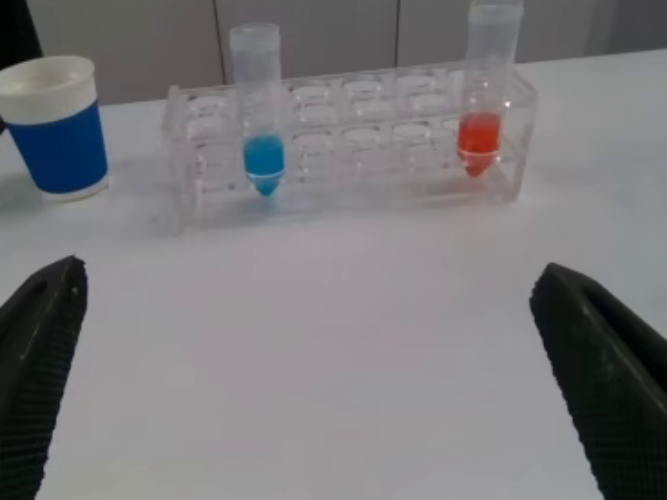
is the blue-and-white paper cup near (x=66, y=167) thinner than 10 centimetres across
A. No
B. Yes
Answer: B
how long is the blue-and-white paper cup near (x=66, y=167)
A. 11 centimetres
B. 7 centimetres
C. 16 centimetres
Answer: A
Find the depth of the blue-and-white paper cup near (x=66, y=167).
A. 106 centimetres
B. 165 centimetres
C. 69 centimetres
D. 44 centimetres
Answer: D
